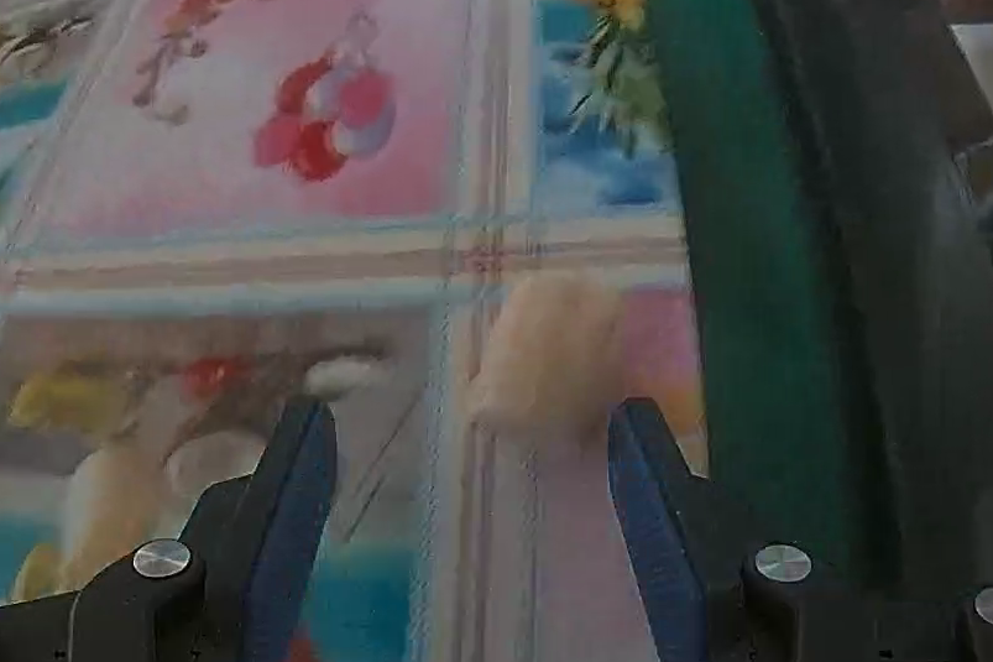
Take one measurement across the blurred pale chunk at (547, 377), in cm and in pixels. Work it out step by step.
Actual size ≈ 3.0 cm
Edge pixels: (547, 271), (547, 439)
Size in the image = 439 − 271 = 168 px
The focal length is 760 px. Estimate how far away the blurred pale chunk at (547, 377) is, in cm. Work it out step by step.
Distance from the camera = focal length × actual size / size in the image = 760 × 3.0 / 168 = 13.6 cm
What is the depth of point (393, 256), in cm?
16.6
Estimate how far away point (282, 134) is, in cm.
19.7
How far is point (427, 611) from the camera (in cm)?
11.9
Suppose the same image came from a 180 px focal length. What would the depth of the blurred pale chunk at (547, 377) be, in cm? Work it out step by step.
Distance from the camera = focal length × actual size / size in the image = 180 × 3.0 / 168 = 3.2 cm
